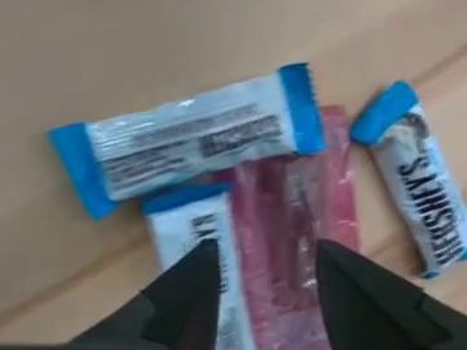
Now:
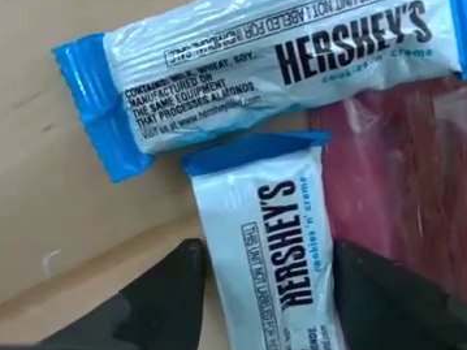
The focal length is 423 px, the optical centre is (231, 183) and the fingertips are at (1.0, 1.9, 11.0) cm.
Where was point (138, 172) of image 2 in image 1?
[108, 213]
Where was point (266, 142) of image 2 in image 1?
[194, 191]
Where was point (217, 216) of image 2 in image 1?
[168, 238]
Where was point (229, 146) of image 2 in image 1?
[172, 194]
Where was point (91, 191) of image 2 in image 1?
[69, 228]
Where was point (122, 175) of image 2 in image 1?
[100, 214]
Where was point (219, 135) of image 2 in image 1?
[160, 189]
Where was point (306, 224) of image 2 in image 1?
[221, 240]
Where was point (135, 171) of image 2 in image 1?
[107, 212]
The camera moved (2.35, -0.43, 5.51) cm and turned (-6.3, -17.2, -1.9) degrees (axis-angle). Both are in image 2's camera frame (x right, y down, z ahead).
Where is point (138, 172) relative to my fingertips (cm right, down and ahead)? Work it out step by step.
Match in image 1: (108, 213)
Lens distortion: small
Corrected for the turn = (108, 213) rotated by (6.3, 17.2, 1.9) degrees = (238, 164)
Parallax in x = 238 − 138 = 100 px
Pixels from centre = 238 − 231 = 7 px
Depth = (focal length × move right − pixels from centre × move ahead) ÷ parallax = (423 × 2.35 − 7 × 5.51) ÷ 100 = (994.05 − 38.57) ÷ 100 = 955.48 ÷ 100 = 9.6 cm
Right of the camera = (x − centre x) × depth ÷ focal length = (138 − 231) × 9.6 ÷ 423 = -2.1 cm
Down from the camera = (y − centre y) × depth ÷ focal length = (172 − 183) × 9.6 ÷ 423 = -0.2 cm
Offset = (right, down, depth) − fingertips = (-2.1, -0.2, 9.6) − (1.0, 1.9, 11.0) = (-3.1, -2.1, -1.4) cm
Would closing now pinch that exact spot? no
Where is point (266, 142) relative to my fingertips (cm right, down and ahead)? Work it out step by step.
Match in image 1: (194, 191)
Lens distortion: small
Corrected for the turn = (194, 191) rotated by (6.3, 17.2, 1.9) degrees = (323, 145)
Parallax in x = 323 − 266 = 57 px
Pixels from centre = 323 − 231 = 92 px
Depth = (focal length × move right − pixels from centre × move ahead) ÷ parallax = (423 × 2.35 − 92 × 5.51) ÷ 57 = (994.05 − 506.92) ÷ 57 = 487.13 ÷ 57 = 8.5 cm
Right of the camera = (x − centre x) × depth ÷ focal length = (266 − 231) × 8.5 ÷ 423 = 0.7 cm
Down from the camera = (y − centre y) × depth ÷ focal length = (142 − 183) × 8.5 ÷ 423 = -0.8 cm
Offset = (right, down, depth) − fingertips = (0.7, -0.8, 8.5) − (1.0, 1.9, 11.0) = (-0.3, -2.7, -2.5) cm
Would closing now pinch that exact spot? no
